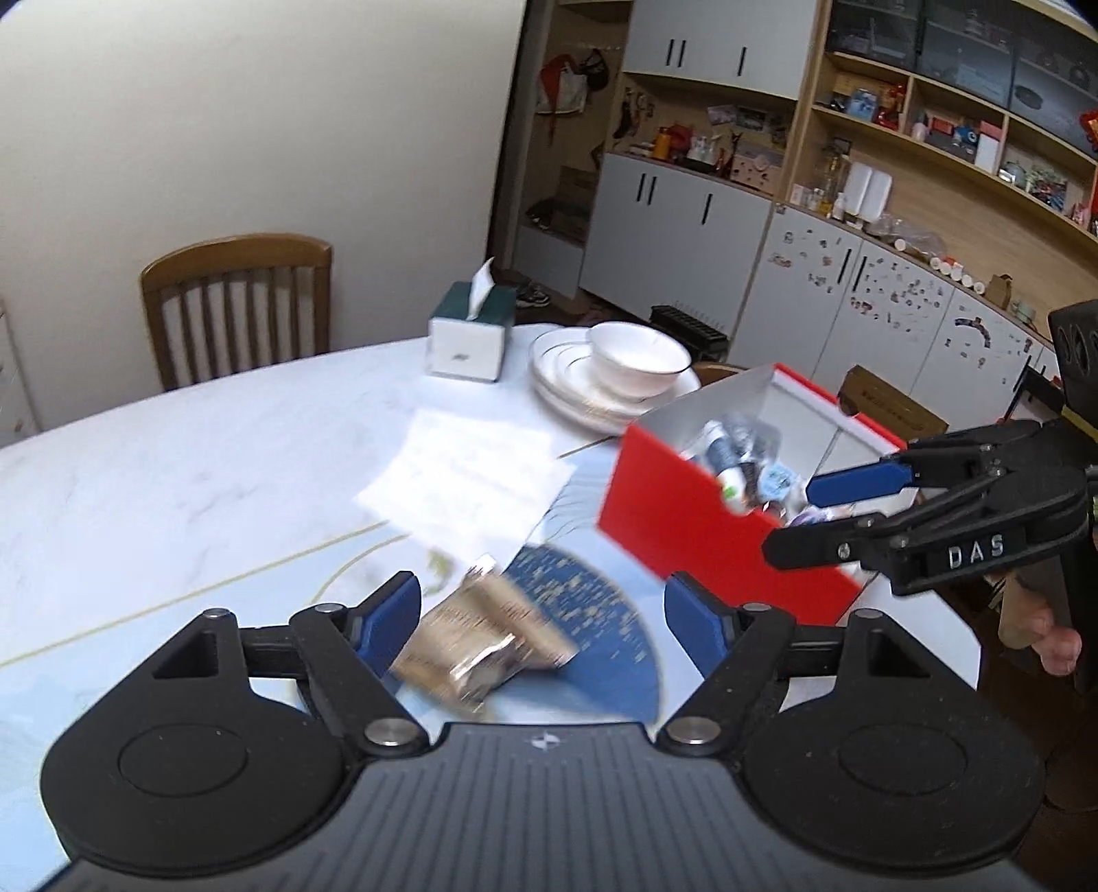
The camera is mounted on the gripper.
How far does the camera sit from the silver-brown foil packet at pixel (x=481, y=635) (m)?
0.283m
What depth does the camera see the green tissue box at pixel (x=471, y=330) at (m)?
0.565m
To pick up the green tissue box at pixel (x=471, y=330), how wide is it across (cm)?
9.3cm
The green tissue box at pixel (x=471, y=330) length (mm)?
140mm
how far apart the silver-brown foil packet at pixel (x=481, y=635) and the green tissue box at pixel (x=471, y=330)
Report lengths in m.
0.377m
